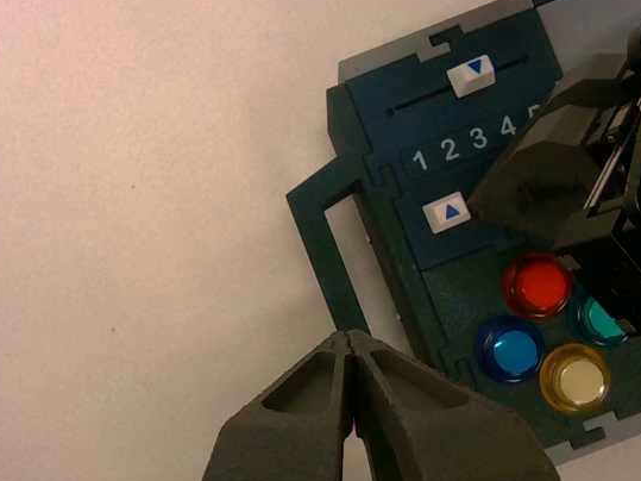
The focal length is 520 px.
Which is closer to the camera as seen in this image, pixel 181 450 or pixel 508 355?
pixel 508 355

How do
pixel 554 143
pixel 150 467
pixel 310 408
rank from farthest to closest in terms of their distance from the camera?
pixel 150 467
pixel 554 143
pixel 310 408

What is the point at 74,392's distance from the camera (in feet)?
1.090

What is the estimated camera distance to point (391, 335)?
1.063 feet

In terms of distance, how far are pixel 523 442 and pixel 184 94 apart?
318 millimetres

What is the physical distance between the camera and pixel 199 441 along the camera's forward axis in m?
0.328

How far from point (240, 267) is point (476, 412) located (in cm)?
26.0

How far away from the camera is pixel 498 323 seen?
24.0cm

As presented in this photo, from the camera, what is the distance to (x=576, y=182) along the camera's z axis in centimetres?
17.7

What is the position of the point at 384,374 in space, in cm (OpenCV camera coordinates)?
(1.4, 2.8, 10.8)

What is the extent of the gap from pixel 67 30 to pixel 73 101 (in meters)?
0.049

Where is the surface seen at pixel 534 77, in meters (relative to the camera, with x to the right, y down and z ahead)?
(0.103, -0.078, 0.251)

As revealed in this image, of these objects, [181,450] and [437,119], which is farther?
[181,450]

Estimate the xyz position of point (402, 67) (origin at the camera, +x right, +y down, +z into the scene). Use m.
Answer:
(0.039, -0.083, 0.252)

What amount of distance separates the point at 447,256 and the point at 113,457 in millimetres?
252

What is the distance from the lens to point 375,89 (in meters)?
0.252

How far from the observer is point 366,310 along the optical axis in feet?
1.070

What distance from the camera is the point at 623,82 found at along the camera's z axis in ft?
0.574

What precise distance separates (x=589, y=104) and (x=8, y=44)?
356 mm

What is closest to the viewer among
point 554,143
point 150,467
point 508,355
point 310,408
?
point 310,408

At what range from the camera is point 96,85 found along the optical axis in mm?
345

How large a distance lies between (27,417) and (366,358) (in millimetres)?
311

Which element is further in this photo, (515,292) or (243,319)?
(243,319)
